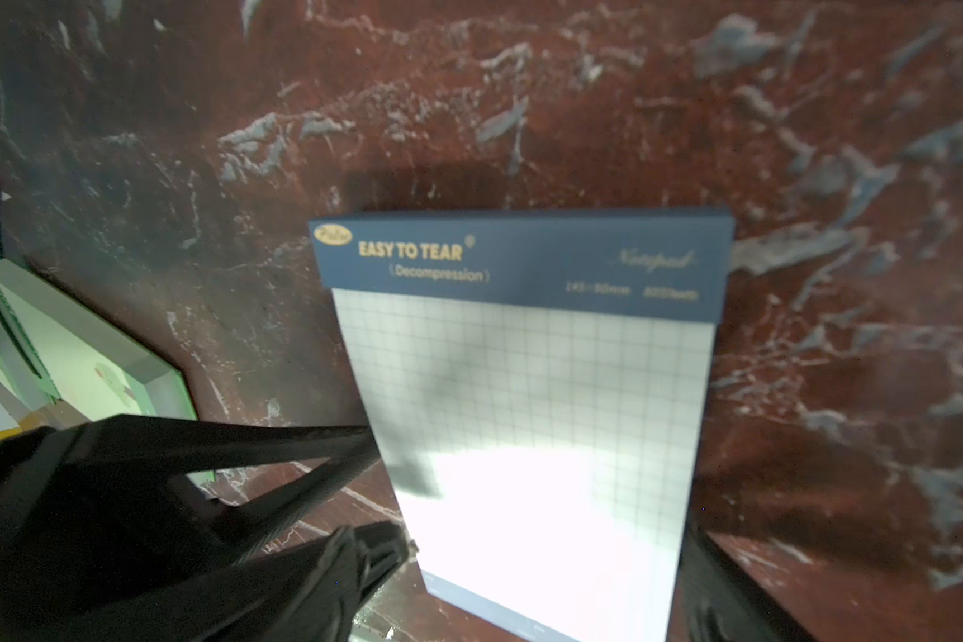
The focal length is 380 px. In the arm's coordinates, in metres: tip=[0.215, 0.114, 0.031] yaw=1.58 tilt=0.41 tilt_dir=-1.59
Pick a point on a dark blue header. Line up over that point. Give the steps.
Dark blue header: pixel (476, 269)
Where the gripper would land: (534, 504)
Offset right in the picture ≈ -0.013 m
Offset up in the picture ≈ 0.064 m
Picture right, in the arm's axes = (cos(yaw), sin(yaw)) = (cos(1.58), sin(1.58)) = (-0.009, 1.000)
Picture up, in the arm's axes = (-sin(yaw), cos(yaw)) = (-1.000, -0.009)
Move = offset right × picture right + offset up × picture up = -0.013 × (-0.009, 1.000) + 0.064 × (-1.000, -0.009) = (-0.064, -0.014) m
New position = tip + move = (0.215, 0.114) + (-0.064, -0.014) = (0.151, 0.100) m
Distance to move = √((-0.064)² + (-0.014)²) = 0.066 m
Already lined up (within 0.02 m)? 0.066 ≥ 0.02, so no
